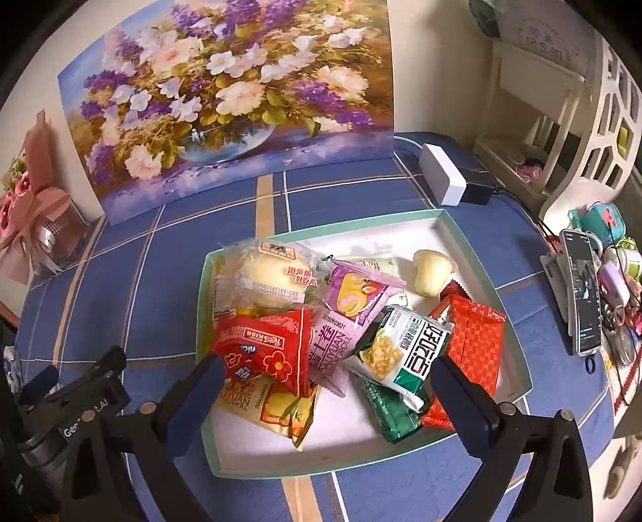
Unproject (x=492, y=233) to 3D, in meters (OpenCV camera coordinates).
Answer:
(0.234, -0.069, 0.283)

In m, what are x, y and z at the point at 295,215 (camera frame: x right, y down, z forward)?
(-0.039, -0.090, 0.318)

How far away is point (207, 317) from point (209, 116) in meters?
0.304

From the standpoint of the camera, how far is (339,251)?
276 millimetres

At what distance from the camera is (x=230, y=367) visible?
15.1 centimetres

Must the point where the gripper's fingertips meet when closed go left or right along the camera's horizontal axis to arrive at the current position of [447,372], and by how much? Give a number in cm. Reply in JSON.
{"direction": "right", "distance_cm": 4.9}

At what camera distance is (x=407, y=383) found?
5.73 inches

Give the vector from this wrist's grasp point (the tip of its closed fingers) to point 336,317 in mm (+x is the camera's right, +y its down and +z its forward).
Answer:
(7, -11, 48)

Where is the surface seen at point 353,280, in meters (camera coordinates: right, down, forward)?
(0.022, -0.001, 0.188)

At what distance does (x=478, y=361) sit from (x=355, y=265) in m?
0.132

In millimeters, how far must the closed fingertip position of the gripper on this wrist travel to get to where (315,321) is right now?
56

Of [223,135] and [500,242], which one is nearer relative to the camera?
[500,242]

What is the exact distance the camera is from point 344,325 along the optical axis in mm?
174

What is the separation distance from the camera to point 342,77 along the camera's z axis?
273 millimetres

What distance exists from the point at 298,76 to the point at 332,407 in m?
0.417

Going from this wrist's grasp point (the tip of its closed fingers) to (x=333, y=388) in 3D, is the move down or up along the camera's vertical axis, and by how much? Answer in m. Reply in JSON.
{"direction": "down", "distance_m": 0.043}

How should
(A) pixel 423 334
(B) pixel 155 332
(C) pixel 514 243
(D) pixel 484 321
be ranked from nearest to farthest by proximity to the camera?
(A) pixel 423 334 → (D) pixel 484 321 → (B) pixel 155 332 → (C) pixel 514 243

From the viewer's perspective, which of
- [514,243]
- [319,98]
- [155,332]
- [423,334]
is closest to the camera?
[423,334]

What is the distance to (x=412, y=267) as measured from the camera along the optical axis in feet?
0.852

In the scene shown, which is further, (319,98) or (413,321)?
(319,98)

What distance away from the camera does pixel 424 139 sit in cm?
42.9

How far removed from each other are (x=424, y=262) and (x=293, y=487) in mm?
239

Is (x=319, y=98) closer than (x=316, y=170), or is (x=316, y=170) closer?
(x=319, y=98)

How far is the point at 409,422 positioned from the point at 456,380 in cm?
10.5

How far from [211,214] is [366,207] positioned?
0.755 feet

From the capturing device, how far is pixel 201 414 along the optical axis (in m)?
0.077

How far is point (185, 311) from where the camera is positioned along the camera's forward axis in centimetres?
25.2
